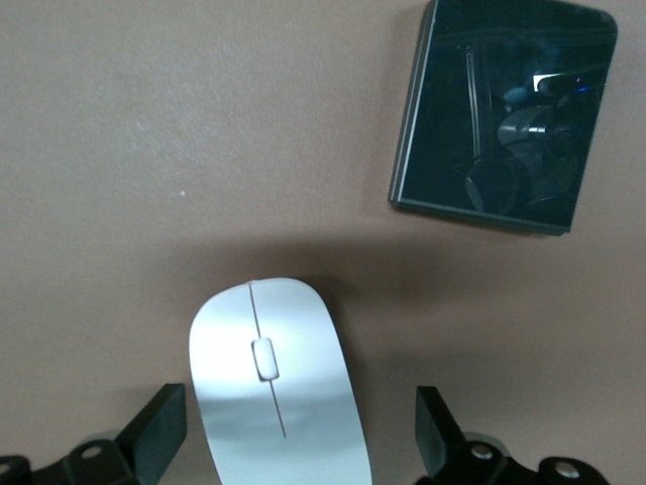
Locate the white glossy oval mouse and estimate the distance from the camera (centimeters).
(275, 382), 14.6 centimetres
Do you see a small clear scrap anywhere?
no
